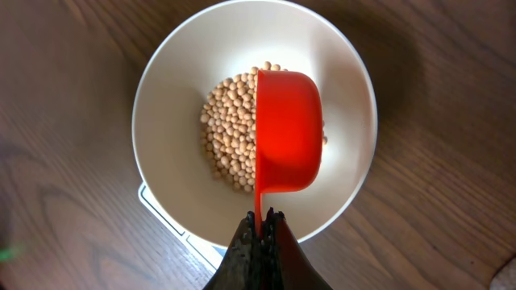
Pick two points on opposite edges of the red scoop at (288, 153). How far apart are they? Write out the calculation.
True size ~ 2.5 cm
Edges: (255, 153), (321, 153)
Size in the image = 321 - 255 = 66 px
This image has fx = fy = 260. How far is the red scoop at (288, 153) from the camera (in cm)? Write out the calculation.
Depth = focal length * true size / size in the image = 260 * 2.5 / 66 = 9.8 cm
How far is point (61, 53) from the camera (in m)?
0.340
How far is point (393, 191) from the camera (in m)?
0.241
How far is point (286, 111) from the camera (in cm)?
9.5
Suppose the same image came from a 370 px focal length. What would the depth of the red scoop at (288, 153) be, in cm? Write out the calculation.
Depth = focal length * true size / size in the image = 370 * 2.5 / 66 = 14.0 cm
